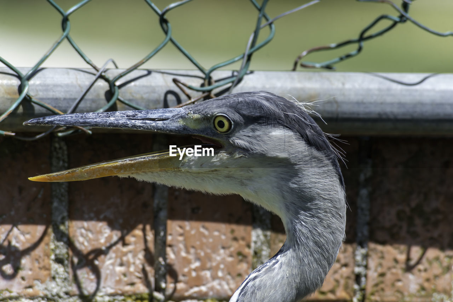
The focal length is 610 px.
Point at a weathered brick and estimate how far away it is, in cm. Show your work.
Pixel: (110, 222)
Edge pixels: (105, 134), (114, 293)
Span in pixels = √((114 − 105)² + (293 − 134)²) = 159 px
Physical span ≈ 11.5 cm
Depth = focal length × physical span ÷ span in pixels = 610 × 11.5 ÷ 159 = 44.1 cm
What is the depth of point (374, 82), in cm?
41.6
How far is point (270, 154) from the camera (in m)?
0.340
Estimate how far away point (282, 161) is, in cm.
34.3
